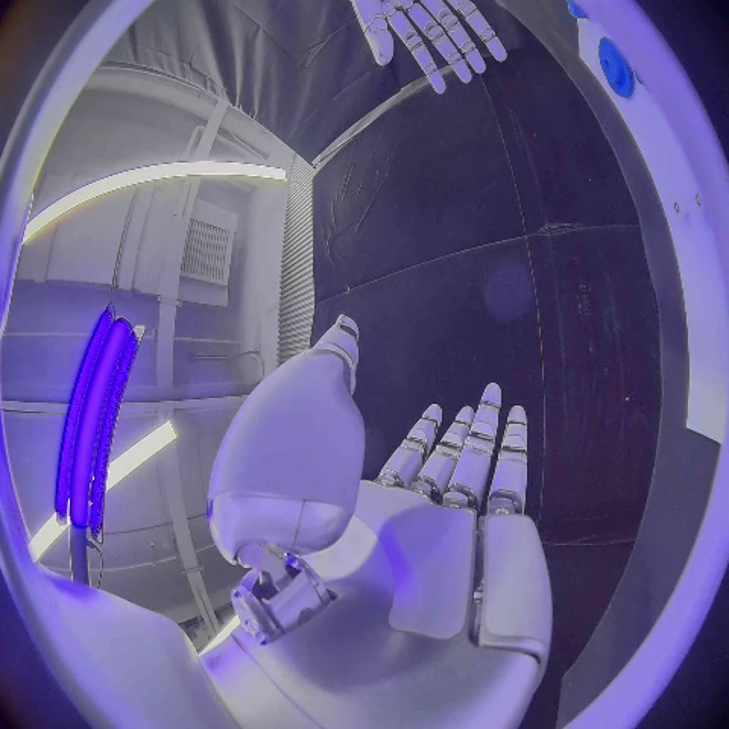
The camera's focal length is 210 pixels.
Compute the depth of pixel <544, 457> in camera coordinates.

Roughly 42.0 cm

Compute the depth of pixel <465, 380> in camera coordinates.

Roughly 60.0 cm

Compute the depth of pixel <211, 257> in camera coordinates.

Roughly 150.1 cm

